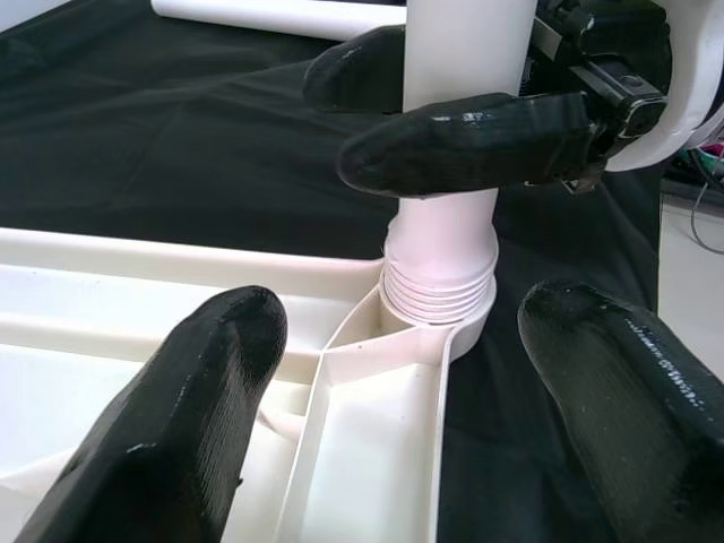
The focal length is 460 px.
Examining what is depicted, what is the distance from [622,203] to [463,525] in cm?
22.6

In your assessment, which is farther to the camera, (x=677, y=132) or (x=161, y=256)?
(x=161, y=256)

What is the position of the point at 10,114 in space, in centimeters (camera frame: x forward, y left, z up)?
(44.0, 34.1, 15.1)

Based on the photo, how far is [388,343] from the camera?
0.208m

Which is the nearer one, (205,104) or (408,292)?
(408,292)

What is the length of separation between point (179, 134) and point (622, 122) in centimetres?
35.6

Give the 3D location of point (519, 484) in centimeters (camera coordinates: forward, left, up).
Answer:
(19.9, -6.7, -9.3)

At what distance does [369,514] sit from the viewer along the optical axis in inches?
7.21

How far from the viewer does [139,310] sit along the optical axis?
0.823 ft

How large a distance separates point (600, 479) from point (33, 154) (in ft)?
1.547

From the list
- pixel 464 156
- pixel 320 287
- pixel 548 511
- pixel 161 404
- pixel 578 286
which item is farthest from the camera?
pixel 320 287

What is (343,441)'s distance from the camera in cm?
20.2

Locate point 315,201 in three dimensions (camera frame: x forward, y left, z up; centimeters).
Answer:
(31.3, 3.4, 4.7)

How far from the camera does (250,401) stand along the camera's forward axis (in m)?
0.083

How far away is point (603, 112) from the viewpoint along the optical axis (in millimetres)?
123

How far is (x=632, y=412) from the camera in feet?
0.217

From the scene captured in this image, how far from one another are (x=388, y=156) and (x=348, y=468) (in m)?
0.137

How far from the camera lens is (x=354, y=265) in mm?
240

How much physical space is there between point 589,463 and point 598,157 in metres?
0.086

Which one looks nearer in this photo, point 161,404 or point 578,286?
point 161,404

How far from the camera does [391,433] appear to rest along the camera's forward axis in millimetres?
201

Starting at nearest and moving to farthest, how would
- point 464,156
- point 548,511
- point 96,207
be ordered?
point 464,156, point 548,511, point 96,207
